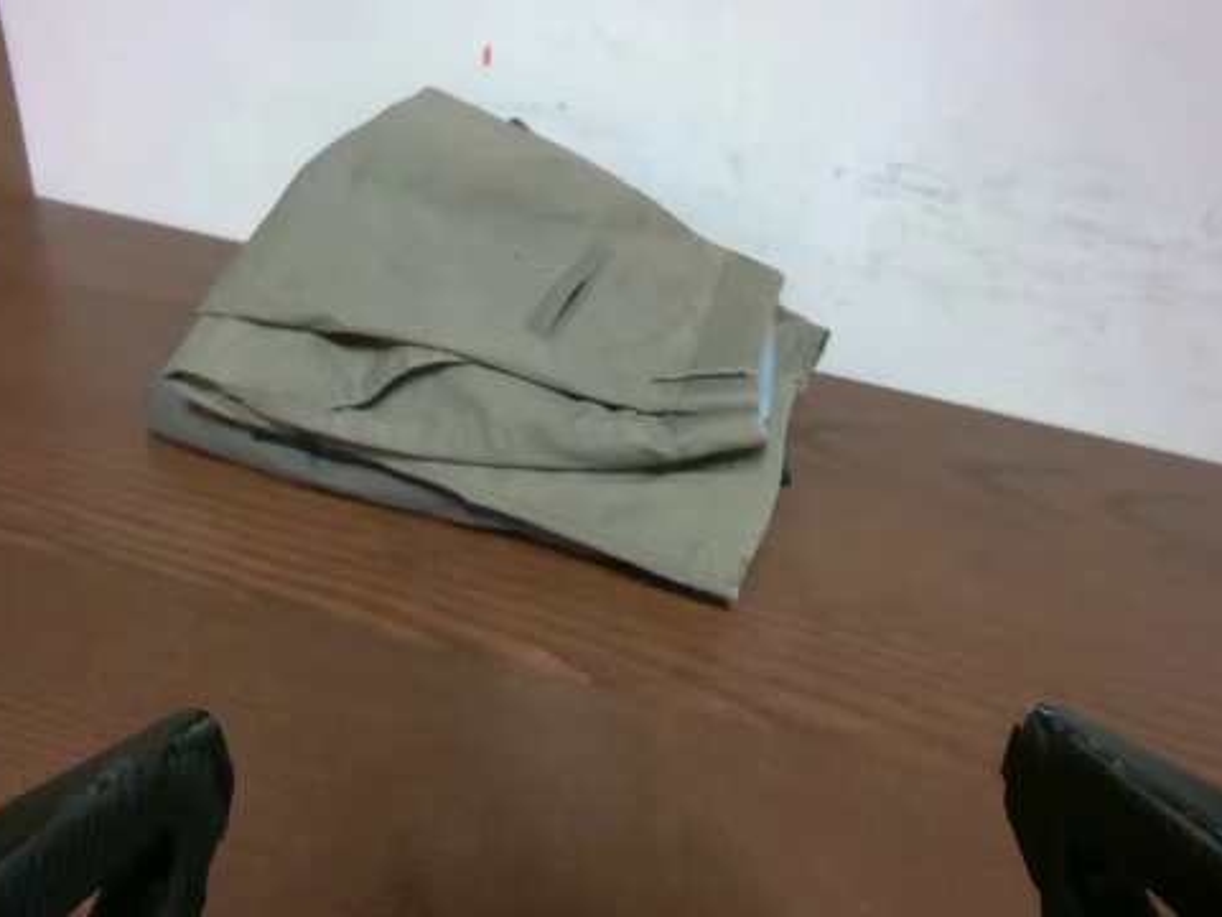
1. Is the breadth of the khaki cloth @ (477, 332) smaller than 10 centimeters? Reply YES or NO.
NO
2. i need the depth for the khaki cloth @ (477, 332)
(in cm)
37.6 centimeters or so.
